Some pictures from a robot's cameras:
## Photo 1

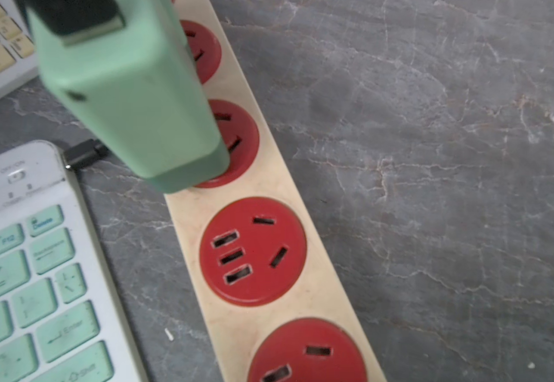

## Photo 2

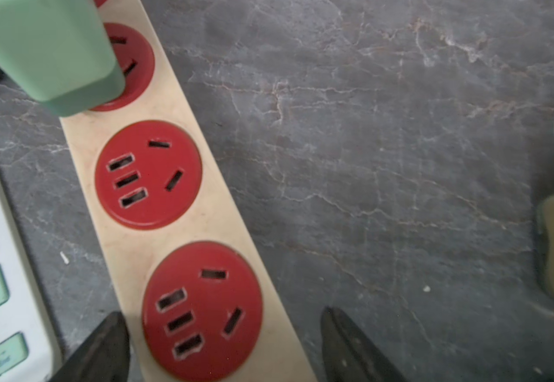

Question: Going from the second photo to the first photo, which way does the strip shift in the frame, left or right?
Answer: right

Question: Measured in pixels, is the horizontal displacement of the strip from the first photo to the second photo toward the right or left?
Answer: left

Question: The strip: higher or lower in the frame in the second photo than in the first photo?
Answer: higher

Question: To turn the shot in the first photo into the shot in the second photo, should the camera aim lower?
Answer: yes

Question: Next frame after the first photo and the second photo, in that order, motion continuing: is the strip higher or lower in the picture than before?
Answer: higher

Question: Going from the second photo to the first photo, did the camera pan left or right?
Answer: left

